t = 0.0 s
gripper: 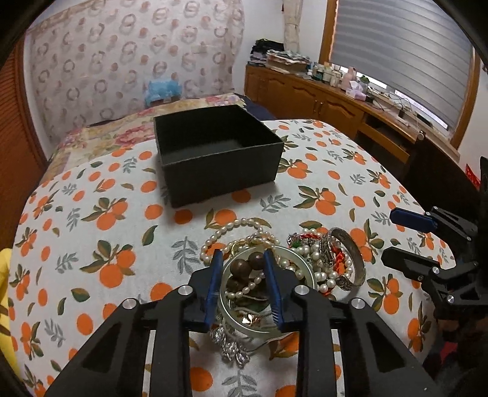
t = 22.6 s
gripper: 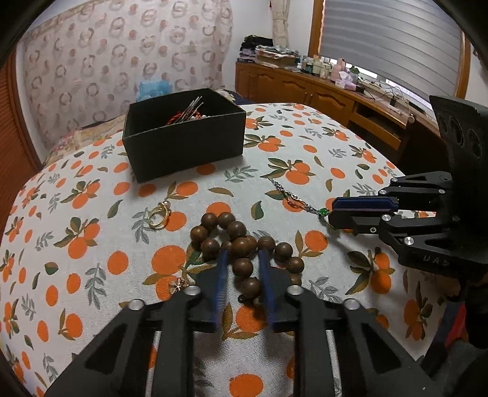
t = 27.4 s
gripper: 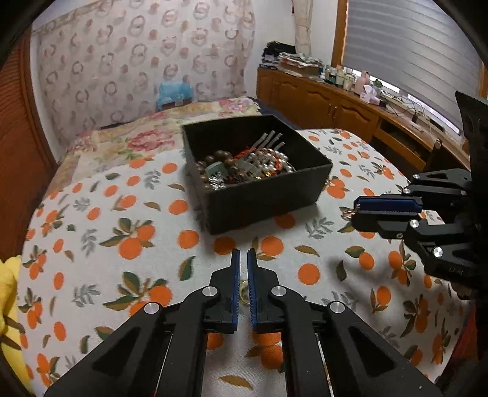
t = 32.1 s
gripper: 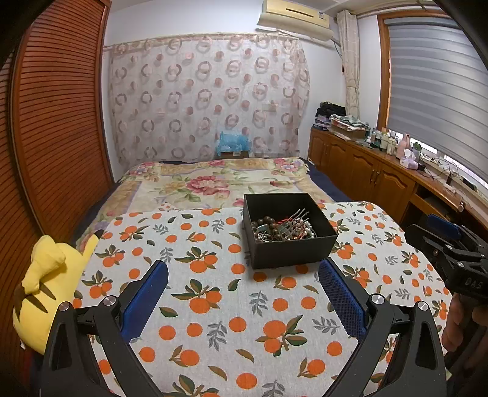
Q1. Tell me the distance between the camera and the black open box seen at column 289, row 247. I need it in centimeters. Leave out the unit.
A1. 25.0

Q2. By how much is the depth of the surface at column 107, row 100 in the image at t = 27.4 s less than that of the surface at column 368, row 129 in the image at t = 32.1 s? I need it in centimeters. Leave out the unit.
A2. 24.2

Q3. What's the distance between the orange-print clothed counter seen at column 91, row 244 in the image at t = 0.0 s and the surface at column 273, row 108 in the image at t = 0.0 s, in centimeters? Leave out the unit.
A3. 196.0

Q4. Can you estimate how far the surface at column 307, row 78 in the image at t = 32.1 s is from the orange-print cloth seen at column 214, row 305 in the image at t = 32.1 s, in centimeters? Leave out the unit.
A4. 239.4

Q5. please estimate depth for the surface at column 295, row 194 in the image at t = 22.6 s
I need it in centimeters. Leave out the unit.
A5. 18.5

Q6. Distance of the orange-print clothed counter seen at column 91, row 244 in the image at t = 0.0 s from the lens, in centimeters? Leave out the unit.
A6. 14.7

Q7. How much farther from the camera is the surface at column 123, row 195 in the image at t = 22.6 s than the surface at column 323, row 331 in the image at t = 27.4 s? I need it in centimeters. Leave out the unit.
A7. 10.7

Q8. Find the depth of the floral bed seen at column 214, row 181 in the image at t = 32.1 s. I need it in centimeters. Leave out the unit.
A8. 120.9

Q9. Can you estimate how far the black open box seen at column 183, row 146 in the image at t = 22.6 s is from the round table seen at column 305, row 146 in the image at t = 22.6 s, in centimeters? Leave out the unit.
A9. 17.1

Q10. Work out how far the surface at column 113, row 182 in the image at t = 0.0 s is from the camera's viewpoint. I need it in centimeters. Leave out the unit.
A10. 20.6

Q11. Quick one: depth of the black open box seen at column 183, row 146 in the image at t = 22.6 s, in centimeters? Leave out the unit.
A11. 17.6

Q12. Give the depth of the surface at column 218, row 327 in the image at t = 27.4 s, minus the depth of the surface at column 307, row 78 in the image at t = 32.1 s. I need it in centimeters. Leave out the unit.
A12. -168.7

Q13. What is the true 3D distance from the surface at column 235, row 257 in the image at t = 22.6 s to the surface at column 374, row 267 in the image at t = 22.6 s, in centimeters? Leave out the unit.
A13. 12.6

